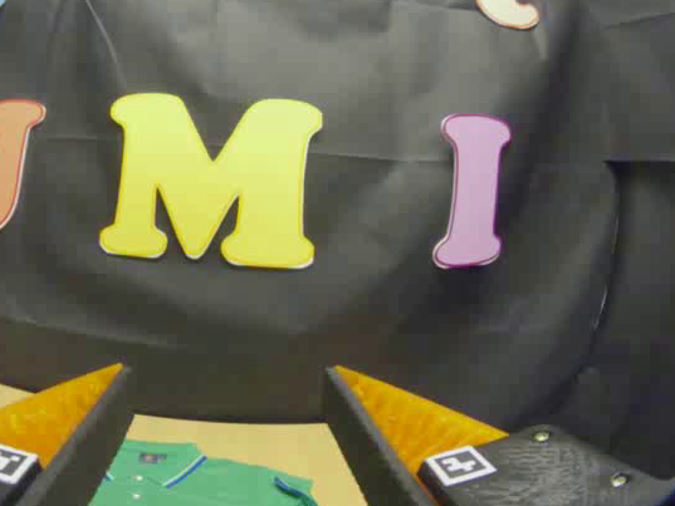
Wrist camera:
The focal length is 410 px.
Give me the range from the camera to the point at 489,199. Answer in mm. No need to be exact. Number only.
713
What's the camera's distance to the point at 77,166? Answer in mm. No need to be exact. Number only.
544
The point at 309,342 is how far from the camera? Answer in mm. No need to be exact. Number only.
669
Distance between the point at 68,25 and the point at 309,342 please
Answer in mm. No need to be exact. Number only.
790
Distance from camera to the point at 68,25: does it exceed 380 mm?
Yes.
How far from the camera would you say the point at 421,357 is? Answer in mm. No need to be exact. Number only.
732
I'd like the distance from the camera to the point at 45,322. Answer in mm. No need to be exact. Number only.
551
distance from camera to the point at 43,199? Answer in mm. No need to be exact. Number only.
531
